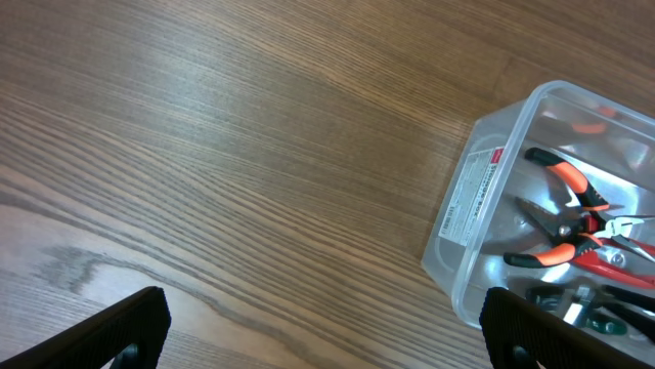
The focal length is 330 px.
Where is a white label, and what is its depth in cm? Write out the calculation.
Pixel: (481, 164)
Endpoints: (452, 240), (486, 150)
Apparent span = √((486 - 452)² + (240 - 150)²) = 96 px
Physical span ≈ 7.6 cm
Depth = focal length · physical span / apparent span = 330 · 7.6 / 96 = 26.1 cm
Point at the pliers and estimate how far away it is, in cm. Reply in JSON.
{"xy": [580, 231], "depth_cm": 32.6}
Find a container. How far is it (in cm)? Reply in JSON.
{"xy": [601, 139], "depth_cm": 33.8}
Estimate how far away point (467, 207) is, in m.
0.261
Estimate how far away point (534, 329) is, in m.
0.072
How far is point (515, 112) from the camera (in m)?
0.239
